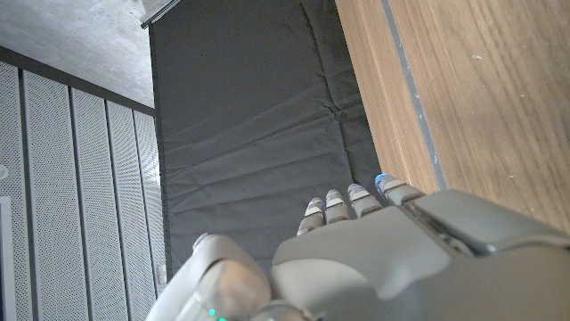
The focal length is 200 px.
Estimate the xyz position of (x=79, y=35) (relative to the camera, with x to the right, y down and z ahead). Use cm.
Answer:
(-105.9, -63.7, 101.4)

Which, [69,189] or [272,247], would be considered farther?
[69,189]

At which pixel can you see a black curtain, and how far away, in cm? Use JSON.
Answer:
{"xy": [249, 134], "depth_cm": 73.0}

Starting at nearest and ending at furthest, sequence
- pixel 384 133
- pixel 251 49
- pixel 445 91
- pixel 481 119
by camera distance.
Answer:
pixel 481 119, pixel 445 91, pixel 384 133, pixel 251 49

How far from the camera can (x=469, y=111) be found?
16.3cm

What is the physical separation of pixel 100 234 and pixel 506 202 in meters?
1.655

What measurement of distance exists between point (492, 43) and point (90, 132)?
178.2 centimetres

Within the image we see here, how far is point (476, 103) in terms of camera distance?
15.3 cm

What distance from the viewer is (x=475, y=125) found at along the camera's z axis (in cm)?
16.0

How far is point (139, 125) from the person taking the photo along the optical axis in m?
1.590

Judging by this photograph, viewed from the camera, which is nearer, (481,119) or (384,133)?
(481,119)

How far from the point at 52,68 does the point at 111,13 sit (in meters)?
0.569

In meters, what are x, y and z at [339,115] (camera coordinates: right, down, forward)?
(0.165, -0.155, 0.605)

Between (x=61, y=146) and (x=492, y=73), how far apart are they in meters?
1.694

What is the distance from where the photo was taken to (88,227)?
112.6 centimetres

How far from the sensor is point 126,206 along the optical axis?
134.3 centimetres

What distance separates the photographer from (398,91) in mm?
285

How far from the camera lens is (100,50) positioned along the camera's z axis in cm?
111.7
